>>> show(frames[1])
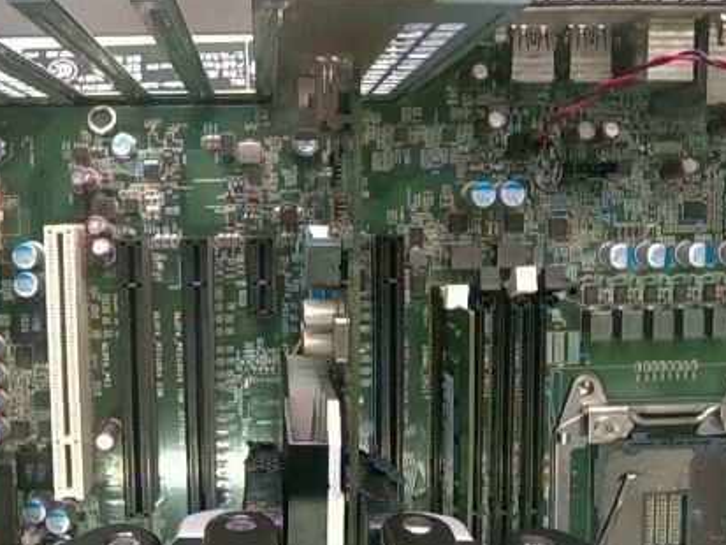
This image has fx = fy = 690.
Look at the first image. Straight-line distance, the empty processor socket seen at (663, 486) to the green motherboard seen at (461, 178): 4.9 inches.
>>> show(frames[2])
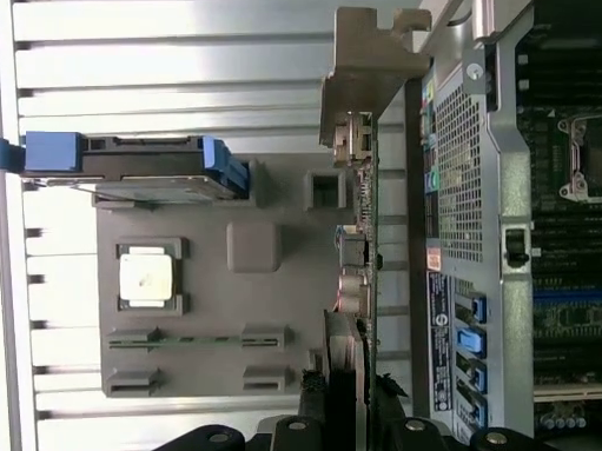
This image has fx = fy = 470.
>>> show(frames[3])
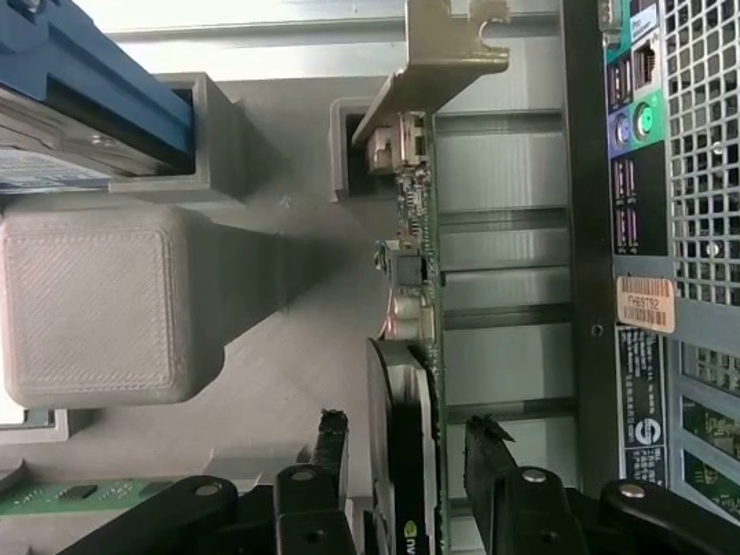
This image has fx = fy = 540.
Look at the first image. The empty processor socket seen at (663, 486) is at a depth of 9.7 inches.
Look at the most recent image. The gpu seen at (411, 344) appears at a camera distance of 5.9 inches.
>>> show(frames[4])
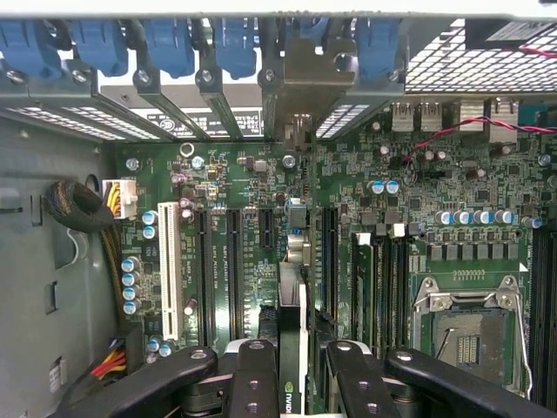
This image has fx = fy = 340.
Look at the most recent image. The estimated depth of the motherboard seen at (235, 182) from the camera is 8.7 inches.
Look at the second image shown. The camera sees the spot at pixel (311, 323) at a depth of 15.8 inches.
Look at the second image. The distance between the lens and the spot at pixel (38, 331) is 16.2 inches.
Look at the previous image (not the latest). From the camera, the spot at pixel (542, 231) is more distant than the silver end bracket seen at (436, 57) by 5.0 inches.
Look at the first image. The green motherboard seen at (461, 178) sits 9.1 inches from the camera.
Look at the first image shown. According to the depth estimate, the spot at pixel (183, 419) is 8.8 inches from the camera.
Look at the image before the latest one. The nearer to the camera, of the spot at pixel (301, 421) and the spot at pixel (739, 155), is the spot at pixel (739, 155).
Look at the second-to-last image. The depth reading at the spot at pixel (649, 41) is 6.6 inches.
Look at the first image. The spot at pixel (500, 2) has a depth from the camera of 4.6 inches.
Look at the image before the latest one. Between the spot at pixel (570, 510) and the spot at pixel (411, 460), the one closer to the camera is the spot at pixel (570, 510).
